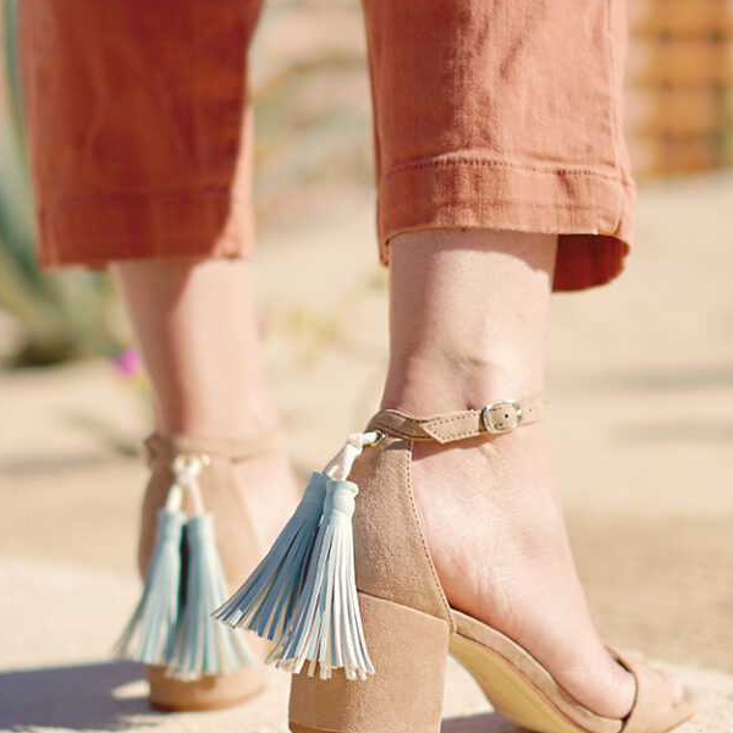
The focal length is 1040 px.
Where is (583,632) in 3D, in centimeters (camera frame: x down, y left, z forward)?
(20, -16, 78)

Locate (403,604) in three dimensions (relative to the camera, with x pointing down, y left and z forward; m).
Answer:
(0.16, -0.03, 0.71)

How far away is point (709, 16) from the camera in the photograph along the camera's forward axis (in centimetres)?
2449

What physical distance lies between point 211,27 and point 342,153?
154 inches

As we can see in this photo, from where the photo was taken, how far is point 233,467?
3.24 ft

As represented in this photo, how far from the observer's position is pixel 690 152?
80.5ft

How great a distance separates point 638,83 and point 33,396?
889 inches

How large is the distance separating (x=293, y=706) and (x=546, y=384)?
9.70 ft

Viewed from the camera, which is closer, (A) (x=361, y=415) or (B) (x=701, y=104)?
(A) (x=361, y=415)

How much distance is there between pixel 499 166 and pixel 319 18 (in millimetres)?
10643

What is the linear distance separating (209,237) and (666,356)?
3.36 metres

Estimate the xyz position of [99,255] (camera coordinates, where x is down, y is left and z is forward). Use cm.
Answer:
(-10, 24, 95)

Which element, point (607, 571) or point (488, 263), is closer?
point (488, 263)

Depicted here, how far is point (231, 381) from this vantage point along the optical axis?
3.28 feet

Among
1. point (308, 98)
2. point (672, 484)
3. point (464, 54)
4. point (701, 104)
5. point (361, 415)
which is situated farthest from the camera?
point (701, 104)

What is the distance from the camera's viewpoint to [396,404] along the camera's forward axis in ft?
2.48

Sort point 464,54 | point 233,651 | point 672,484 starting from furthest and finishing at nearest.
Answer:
point 672,484 → point 233,651 → point 464,54

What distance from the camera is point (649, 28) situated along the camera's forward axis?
2407 centimetres

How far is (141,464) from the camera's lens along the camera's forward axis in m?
2.56

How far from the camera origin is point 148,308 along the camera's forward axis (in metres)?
0.98

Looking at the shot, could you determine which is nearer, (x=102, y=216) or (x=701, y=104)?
(x=102, y=216)

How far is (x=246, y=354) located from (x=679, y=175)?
2451cm

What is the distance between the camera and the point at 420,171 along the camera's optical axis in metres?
0.72
